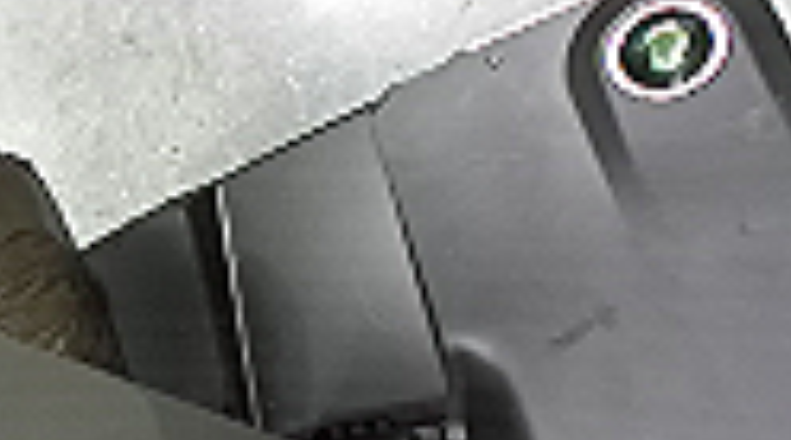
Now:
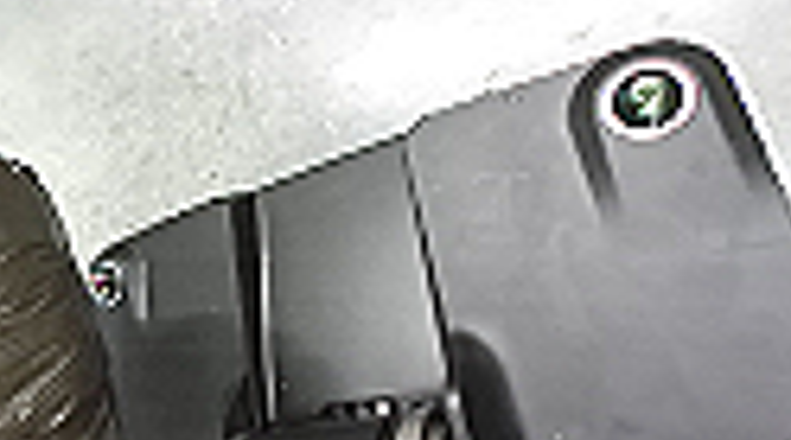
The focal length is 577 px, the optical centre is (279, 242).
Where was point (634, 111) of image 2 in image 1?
[649, 66]
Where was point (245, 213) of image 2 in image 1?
[205, 212]
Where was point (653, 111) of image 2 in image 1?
[674, 65]
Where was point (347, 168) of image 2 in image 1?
[313, 149]
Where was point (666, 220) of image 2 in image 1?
[696, 199]
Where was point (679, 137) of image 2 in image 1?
[709, 94]
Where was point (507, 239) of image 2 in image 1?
[503, 233]
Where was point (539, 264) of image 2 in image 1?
[544, 263]
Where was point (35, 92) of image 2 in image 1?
out of view
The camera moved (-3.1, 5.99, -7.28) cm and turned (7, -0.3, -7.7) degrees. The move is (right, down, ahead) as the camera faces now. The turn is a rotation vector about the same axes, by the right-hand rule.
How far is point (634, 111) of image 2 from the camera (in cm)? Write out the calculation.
In image 1: (649, 66)
Lens distortion: small
With the camera's turn undone = (649, 66) rotated by (-7, 0.3, 7.7) degrees = (660, 190)
Parallax in y = 190 - 111 = 79 px
Pixels from centre = 190 - 242 = -52 px
Depth = (focal length * move down - pixels from centre * move ahead) / parallax = (577 * 5.99 - (-52) * (-7.28)) / 79 = (3456.23 - 378.56) / 79 = 3077.67 / 79 = 39.0 cm
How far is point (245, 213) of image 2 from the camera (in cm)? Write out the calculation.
In image 1: (205, 212)
Lens distortion: small
With the camera's turn undone = (205, 212) rotated by (-7, 0.3, 7.7) degrees = (208, 273)
Parallax in y = 273 - 213 = 60 px
Pixels from centre = 273 - 242 = 31 px
Depth = (focal length * move down - pixels from centre * move ahead) / parallax = (577 * 5.99 - 31 * (-7.28)) / 60 = (3456.23 - (-225.68)) / 60 = 3681.91 / 60 = 61.4 cm
